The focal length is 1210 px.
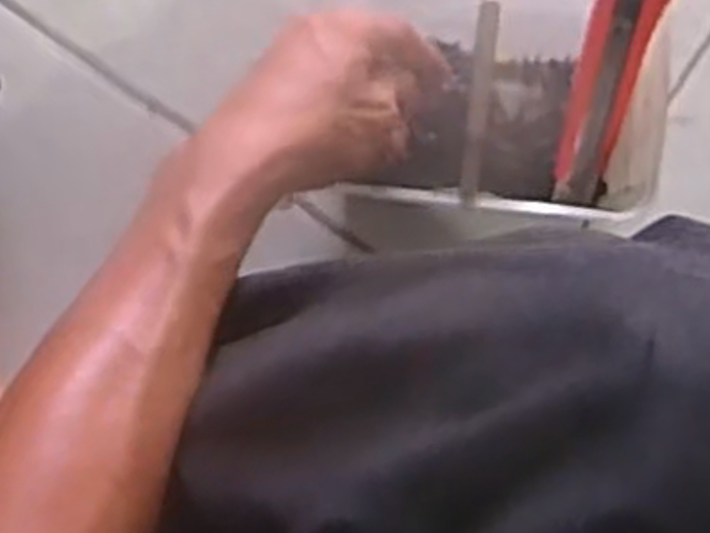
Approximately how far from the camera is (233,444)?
38.2cm

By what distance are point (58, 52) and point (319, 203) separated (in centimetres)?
16.6

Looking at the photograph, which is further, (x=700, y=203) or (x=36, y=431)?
(x=700, y=203)

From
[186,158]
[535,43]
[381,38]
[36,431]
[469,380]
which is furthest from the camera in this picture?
[535,43]

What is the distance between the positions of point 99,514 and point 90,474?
0.013 metres

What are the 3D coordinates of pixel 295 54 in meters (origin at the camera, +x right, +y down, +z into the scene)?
(-0.024, -0.087, 0.494)

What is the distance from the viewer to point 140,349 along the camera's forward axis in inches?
15.94

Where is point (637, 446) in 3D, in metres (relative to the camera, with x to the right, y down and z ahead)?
(0.058, 0.037, 0.250)

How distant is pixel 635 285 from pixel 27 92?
1.530 ft

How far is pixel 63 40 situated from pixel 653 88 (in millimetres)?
318

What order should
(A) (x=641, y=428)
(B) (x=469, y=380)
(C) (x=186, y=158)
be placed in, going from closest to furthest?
(A) (x=641, y=428), (B) (x=469, y=380), (C) (x=186, y=158)

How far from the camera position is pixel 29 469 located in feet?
1.217

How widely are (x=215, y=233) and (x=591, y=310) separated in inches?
7.60

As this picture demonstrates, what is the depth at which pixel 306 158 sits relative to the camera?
46.6cm

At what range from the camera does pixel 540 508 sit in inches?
10.32

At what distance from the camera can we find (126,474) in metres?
0.381

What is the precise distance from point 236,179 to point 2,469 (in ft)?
0.443

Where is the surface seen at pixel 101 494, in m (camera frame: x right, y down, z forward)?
(-0.077, 0.069, 0.372)

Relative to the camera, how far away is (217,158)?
0.453m

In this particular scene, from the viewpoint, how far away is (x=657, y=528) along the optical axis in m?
0.246

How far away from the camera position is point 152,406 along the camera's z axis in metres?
0.397

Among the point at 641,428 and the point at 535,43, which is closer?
the point at 641,428

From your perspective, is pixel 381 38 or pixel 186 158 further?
pixel 381 38
